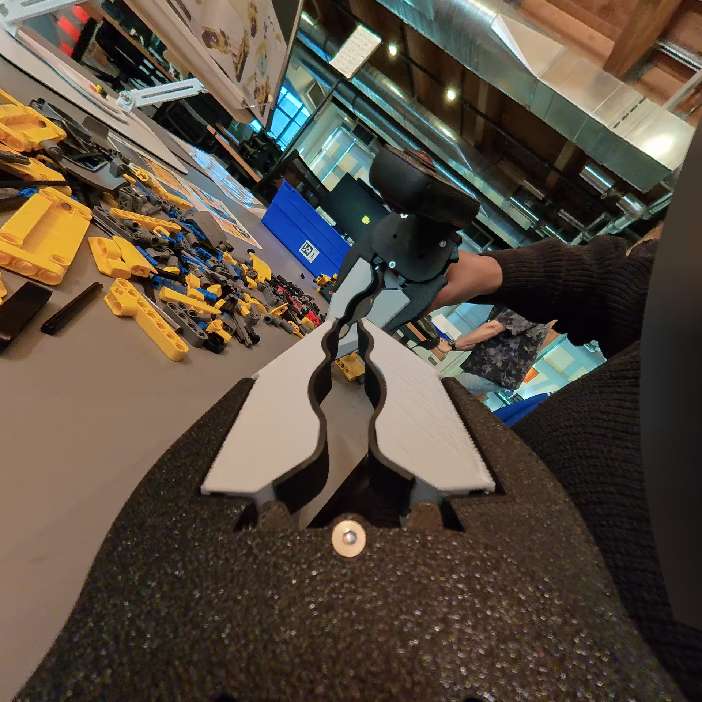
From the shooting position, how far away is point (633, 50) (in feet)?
6.869

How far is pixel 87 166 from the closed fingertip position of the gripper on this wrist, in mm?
242

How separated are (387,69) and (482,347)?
16.227ft

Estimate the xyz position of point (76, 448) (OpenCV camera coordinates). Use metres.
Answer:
(-0.090, 0.032, 0.096)

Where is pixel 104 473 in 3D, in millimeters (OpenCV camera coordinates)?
(-81, 40, 97)

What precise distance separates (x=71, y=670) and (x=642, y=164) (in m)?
3.207

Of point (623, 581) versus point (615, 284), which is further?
point (615, 284)

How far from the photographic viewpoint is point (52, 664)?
0.136ft

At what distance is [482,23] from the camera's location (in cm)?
225.2

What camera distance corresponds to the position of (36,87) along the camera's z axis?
28.5cm

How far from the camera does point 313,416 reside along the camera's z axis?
8.1cm

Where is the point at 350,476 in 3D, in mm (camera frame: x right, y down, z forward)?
(0, 92, 216)

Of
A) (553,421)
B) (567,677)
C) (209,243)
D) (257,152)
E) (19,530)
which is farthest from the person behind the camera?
(257,152)

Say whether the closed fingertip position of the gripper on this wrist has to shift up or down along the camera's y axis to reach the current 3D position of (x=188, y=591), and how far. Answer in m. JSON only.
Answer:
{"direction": "down", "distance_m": 0.051}

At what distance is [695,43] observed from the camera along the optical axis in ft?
6.864

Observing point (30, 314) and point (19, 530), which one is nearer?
point (19, 530)

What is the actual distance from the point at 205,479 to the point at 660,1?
10.855 ft

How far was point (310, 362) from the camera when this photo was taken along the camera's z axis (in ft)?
0.335

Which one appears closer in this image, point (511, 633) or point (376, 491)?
point (511, 633)

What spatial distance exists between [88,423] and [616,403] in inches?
10.10

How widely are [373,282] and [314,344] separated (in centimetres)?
16.8

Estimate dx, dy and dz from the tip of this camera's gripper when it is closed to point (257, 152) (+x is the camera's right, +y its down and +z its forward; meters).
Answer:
(-0.739, -1.552, 2.169)

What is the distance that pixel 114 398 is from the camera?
0.387ft

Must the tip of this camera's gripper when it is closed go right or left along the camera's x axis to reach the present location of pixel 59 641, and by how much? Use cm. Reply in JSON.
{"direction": "left", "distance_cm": 4.3}

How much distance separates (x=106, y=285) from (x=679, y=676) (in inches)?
11.42

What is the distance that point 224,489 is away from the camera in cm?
6.3

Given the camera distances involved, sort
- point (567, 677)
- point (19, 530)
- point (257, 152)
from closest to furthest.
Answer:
point (567, 677) < point (19, 530) < point (257, 152)
